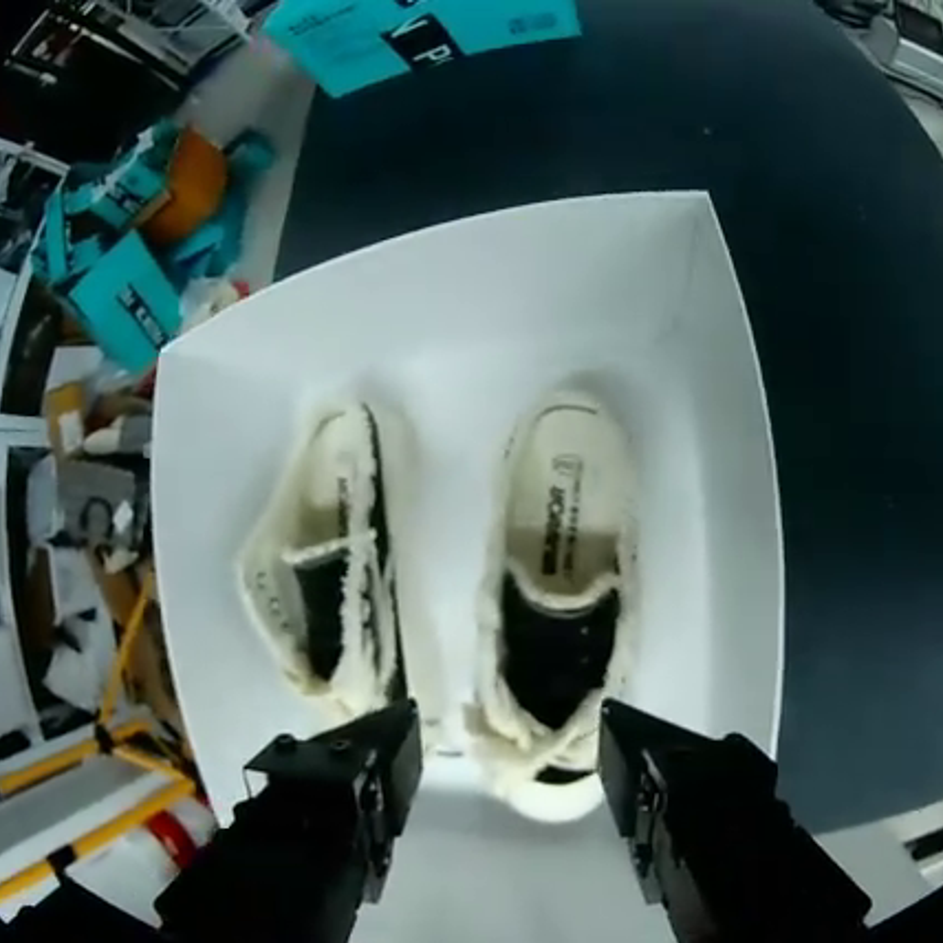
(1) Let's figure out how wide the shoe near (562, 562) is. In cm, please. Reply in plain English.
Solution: The shoe near (562, 562) is approximately 7.1 cm in width.
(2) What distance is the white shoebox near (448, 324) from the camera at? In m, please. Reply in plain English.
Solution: The white shoebox near (448, 324) lies at roughly 0.256 m from the camera.
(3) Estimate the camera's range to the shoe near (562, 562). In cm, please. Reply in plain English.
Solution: From the viewpoint of this photo, the shoe near (562, 562) is 27.1 cm away.
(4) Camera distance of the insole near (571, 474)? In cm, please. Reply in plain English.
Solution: In camera coordinates, the insole near (571, 474) has a depth of 26.1 cm.
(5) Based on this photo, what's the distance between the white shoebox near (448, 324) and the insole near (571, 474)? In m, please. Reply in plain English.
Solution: The 3D distance between the white shoebox near (448, 324) and the insole near (571, 474) comes to 0.116 m.
